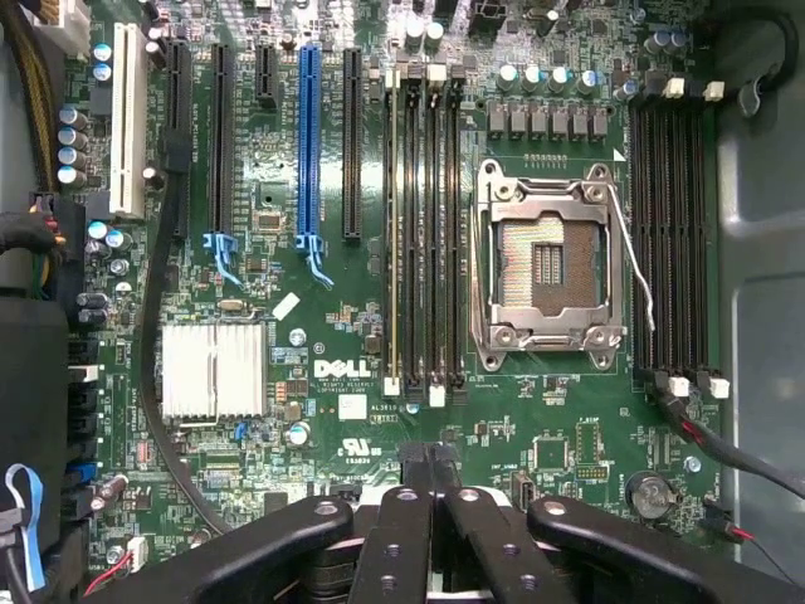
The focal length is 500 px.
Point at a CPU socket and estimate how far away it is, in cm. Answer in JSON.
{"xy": [546, 238], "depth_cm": 24.2}
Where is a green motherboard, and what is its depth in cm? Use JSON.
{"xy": [566, 422], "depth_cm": 24.3}
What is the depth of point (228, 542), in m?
0.09
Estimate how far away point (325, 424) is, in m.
0.23
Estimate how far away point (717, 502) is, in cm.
24.6
